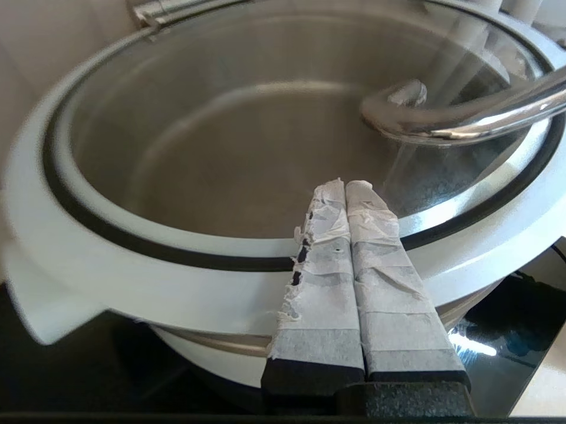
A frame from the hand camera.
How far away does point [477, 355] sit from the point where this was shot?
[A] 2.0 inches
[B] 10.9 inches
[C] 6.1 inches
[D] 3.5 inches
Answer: [B] 10.9 inches
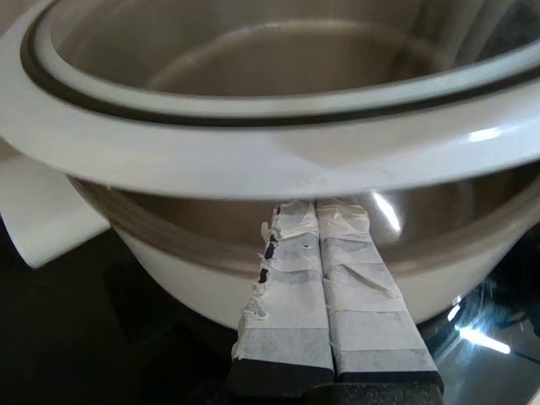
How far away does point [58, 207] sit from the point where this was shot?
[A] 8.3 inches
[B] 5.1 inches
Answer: [A] 8.3 inches
